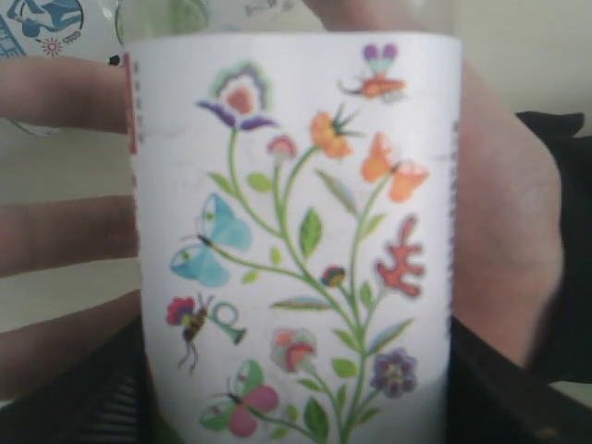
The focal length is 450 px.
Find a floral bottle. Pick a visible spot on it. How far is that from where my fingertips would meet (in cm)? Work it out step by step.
Where the fingertips would meet: pixel (300, 332), depth ≈ 12.0 cm
Floral bottle: pixel (296, 231), depth ≈ 6.9 cm
Forward = object depth - fingertip depth = 6.9 - 12.0 = -5.1 cm
Right of the fingertips ≈ -0.1 cm
Down from the fingertips ≈ -3.0 cm
Total distance = √(forward² + right² + down²) = √((-5.1)² + (-0.1)² + (-3.0)²) = 5.9 cm
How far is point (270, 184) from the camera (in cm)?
6.8
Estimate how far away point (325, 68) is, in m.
0.066
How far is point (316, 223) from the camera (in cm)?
6.9
